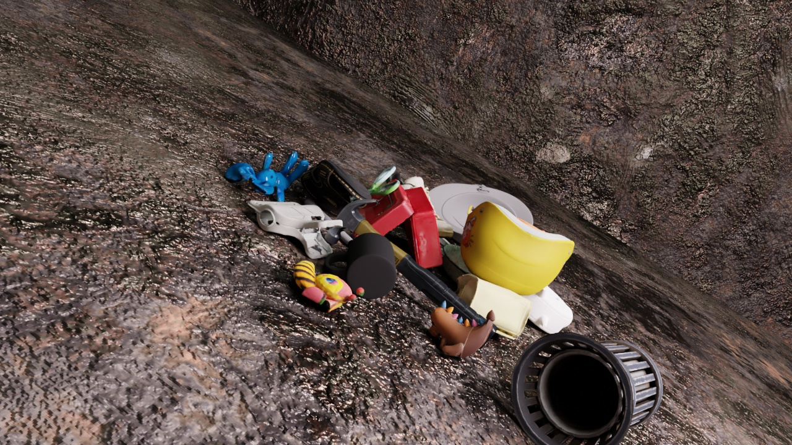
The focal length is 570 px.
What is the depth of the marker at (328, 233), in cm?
106.6
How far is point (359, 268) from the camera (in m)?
0.869
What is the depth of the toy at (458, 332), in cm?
86.9
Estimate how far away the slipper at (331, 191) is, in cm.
109.7
